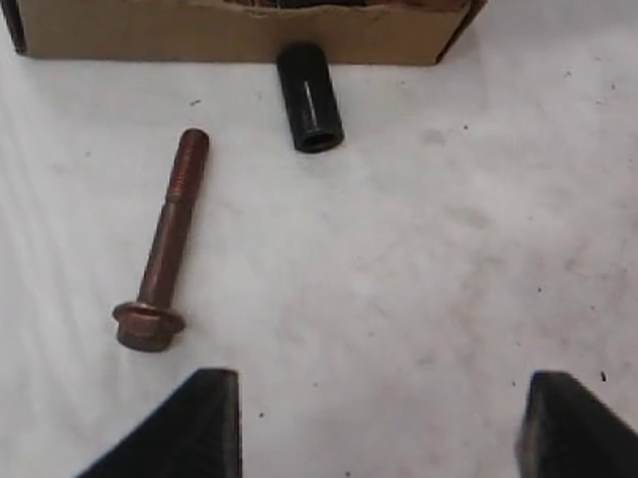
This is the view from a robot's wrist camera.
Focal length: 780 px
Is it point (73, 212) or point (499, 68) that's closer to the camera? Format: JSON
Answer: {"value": "point (73, 212)"}
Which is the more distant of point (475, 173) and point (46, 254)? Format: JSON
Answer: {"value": "point (475, 173)"}
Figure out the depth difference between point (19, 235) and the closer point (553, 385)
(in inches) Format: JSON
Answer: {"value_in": 5.3}
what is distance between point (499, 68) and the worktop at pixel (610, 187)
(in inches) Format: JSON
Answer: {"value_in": 2.5}
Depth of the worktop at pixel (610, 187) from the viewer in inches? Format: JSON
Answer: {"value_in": 11.6}
